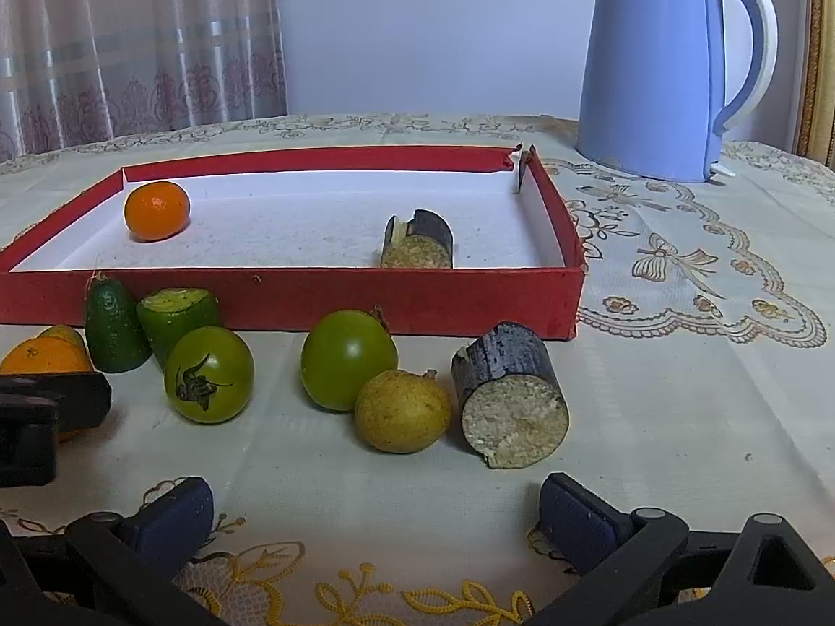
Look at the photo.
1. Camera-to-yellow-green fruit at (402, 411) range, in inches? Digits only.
6.5
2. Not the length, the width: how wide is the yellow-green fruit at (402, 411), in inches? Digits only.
1.2
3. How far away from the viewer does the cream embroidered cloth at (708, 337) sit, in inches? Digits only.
9.0
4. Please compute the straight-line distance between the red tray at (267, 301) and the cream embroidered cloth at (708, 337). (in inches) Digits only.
8.2
